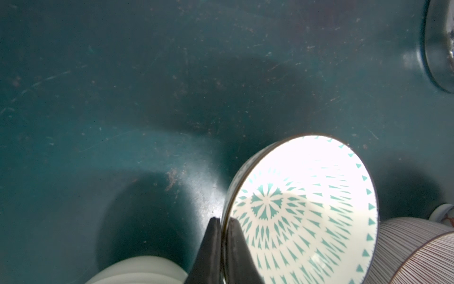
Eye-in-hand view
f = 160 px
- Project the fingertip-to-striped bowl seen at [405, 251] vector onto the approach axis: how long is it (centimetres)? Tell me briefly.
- About 2.0 cm along the axis.
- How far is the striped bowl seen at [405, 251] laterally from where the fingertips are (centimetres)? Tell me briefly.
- Probably 15.8 cm right.
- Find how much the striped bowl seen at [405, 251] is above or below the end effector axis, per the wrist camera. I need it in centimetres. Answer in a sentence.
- I'd say 5.7 cm down.
